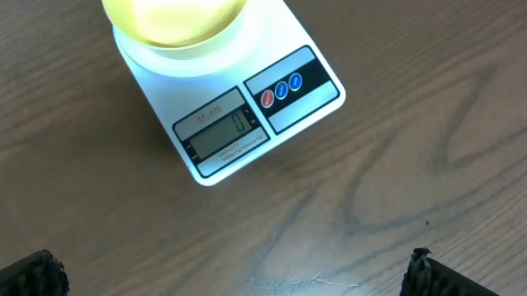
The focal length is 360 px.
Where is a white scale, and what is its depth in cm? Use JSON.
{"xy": [237, 94], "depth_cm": 31.5}
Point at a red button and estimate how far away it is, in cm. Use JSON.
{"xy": [267, 96], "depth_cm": 31.4}
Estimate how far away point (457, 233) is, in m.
0.299
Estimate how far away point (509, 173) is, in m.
0.306
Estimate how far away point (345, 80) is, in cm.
33.3
